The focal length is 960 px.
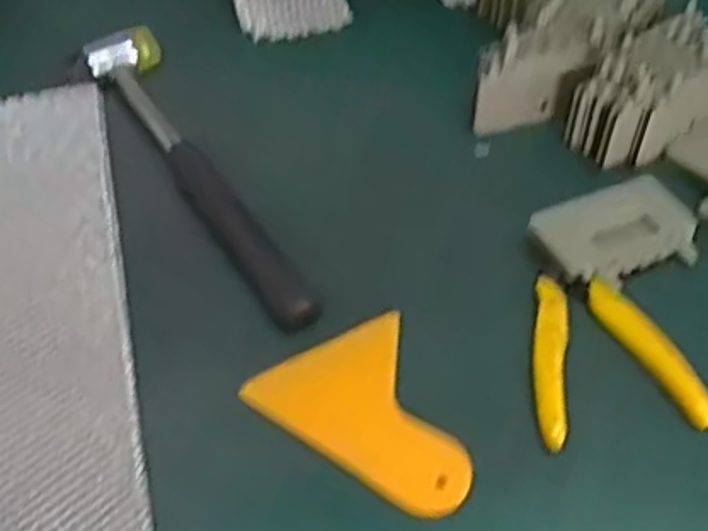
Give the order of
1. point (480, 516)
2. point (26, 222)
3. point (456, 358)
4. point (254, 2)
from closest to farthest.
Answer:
point (480, 516)
point (456, 358)
point (26, 222)
point (254, 2)

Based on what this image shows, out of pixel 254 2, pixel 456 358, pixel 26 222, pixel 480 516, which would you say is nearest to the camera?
pixel 480 516

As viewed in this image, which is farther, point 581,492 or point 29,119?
point 29,119

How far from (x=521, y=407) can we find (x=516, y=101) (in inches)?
7.60

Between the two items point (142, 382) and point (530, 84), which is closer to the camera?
point (142, 382)

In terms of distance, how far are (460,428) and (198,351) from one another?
0.131 metres

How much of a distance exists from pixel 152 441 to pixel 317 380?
0.082 m

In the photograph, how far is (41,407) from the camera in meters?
0.450

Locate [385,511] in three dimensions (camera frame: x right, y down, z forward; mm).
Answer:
(14, 108, 424)

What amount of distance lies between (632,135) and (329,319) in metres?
0.203

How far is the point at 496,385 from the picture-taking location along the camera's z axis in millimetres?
465

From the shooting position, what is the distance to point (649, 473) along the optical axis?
43.9 centimetres

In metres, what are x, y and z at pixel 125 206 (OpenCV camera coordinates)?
(-0.126, -0.032, 0.529)

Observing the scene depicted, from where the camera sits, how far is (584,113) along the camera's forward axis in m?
0.546

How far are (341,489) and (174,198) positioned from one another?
197mm

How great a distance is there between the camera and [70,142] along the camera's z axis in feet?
1.862

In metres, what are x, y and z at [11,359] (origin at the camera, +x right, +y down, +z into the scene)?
(-0.168, 0.046, 0.470)

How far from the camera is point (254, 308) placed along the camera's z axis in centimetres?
48.8

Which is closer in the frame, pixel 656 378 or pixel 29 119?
pixel 656 378

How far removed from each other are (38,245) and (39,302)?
39 mm

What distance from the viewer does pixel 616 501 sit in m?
0.434

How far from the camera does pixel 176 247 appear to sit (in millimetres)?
513

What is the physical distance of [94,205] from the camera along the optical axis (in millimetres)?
540
